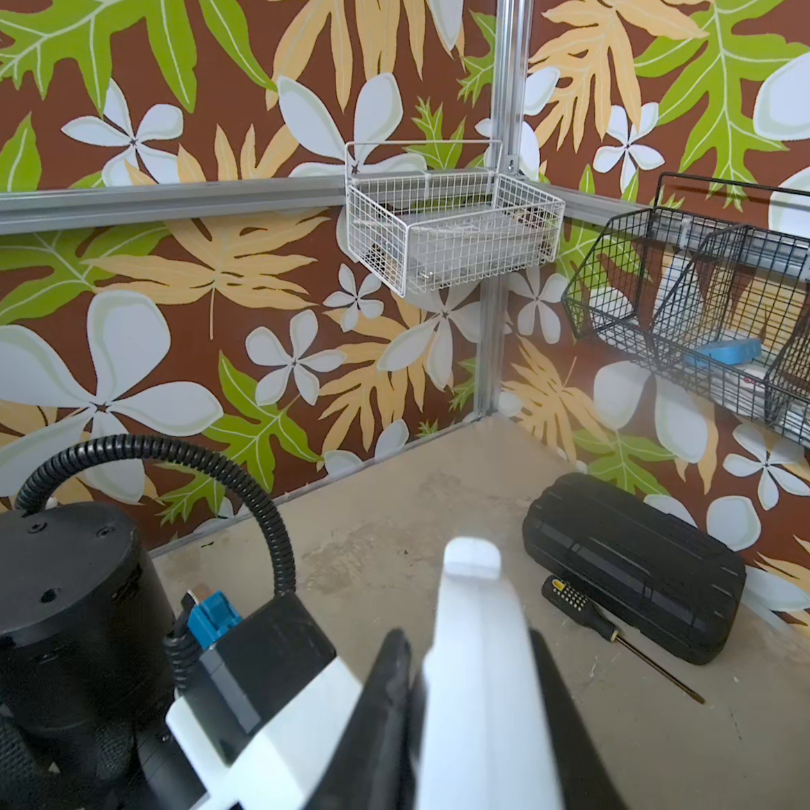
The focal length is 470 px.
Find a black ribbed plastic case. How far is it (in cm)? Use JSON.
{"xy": [636, 554], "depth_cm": 55.3}
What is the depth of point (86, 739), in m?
0.173
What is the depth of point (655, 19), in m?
0.521
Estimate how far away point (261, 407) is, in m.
0.680
